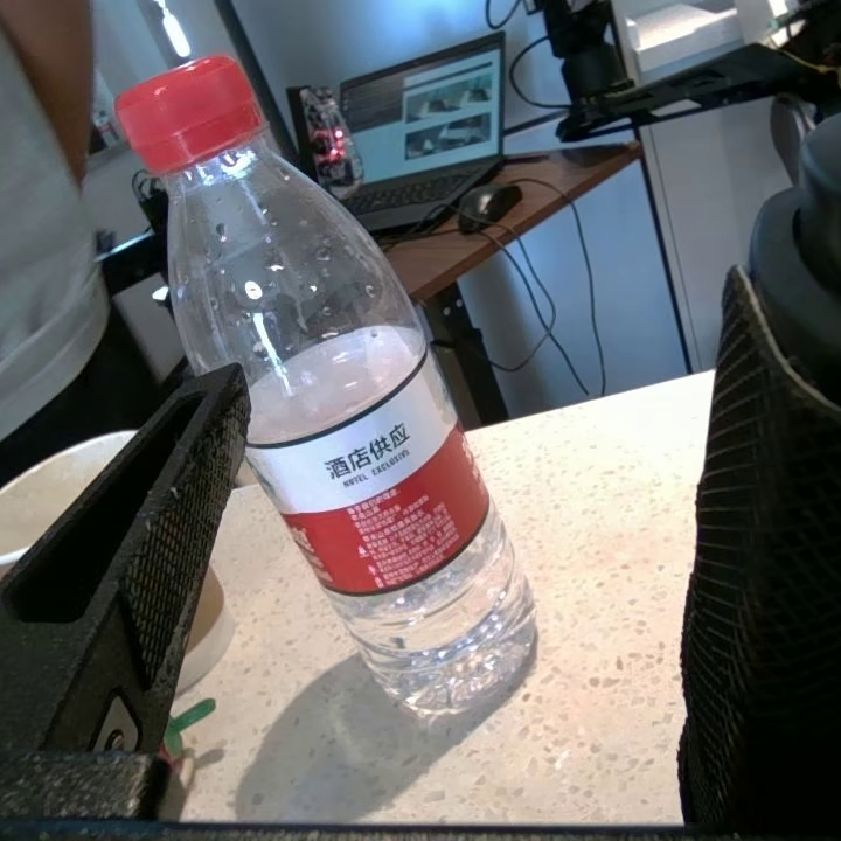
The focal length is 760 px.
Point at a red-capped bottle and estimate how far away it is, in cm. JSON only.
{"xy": [332, 396], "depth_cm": 20.1}
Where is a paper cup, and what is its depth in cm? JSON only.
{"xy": [30, 514], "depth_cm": 30.4}
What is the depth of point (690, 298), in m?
1.602
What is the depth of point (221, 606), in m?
0.331
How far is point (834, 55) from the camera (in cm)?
102.0
